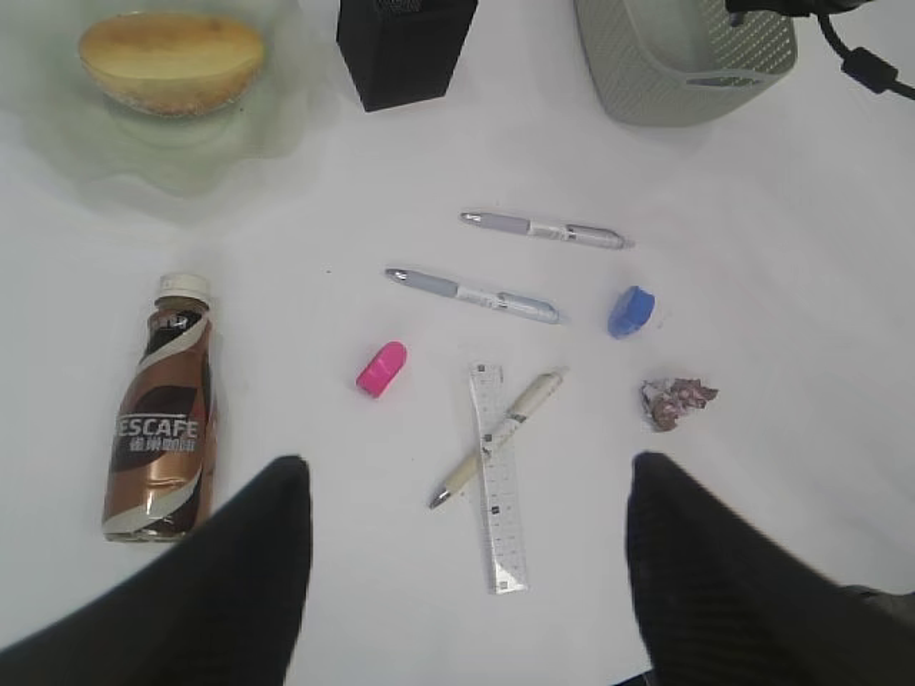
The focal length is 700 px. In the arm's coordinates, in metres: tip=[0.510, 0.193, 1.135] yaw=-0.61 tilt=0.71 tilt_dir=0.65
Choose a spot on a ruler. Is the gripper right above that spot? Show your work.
Ruler: at (493, 473)
Spot straight below the gripper: (316, 530)
Offset right in the image ≈ 0.120 m
Offset up in the image ≈ 0.040 m
Image right, in the arm's axes = (cos(yaw), sin(yaw)) = (cos(-0.61), sin(-0.61)) = (0.820, -0.573)
Image up, in the arm's axes = (-sin(yaw), cos(yaw)) = (0.573, 0.820)
Move = offset right × image right + offset up × image up = 0.120 × (0.820, -0.573) + 0.040 × (0.573, 0.820) = (0.121, -0.036) m
Goal = tip + move = (0.510, 0.193) + (0.121, -0.036) = (0.631, 0.157) m
Length of the move = √(0.121² + (-0.036)²) = 0.126 m
Lined up (within 0.02 m)? 0.126 ≥ 0.02, so no
